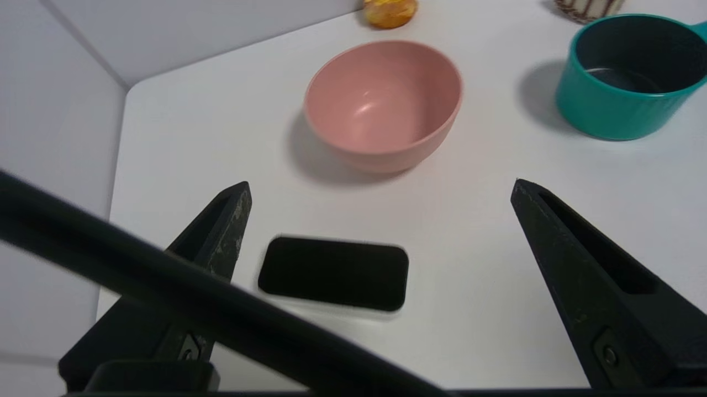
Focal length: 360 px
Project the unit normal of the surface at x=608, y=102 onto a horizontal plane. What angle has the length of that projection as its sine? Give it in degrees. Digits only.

86

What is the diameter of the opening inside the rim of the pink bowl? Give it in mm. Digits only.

140

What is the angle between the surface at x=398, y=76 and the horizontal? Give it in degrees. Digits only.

67

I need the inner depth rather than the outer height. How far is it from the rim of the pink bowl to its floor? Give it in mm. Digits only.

61

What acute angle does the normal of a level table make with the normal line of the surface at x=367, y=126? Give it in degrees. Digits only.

10

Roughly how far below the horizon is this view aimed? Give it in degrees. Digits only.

58

